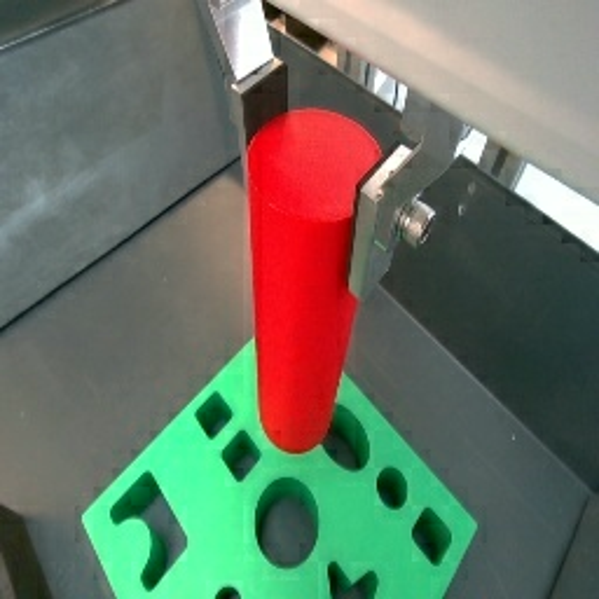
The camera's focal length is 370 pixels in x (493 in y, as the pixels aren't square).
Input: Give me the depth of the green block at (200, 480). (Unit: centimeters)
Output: Its depth is about 30.6 cm.
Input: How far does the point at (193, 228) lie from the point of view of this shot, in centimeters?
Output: I'd estimate 50.9 cm.
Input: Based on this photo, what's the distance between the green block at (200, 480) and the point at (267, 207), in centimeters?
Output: About 24.0 cm, straight-line.
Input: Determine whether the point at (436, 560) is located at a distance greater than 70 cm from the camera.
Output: No.
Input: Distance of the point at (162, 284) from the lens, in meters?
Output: Roughly 0.464 m from the viewpoint.
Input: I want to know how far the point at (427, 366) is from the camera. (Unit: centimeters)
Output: Somewhere near 41.6 cm.
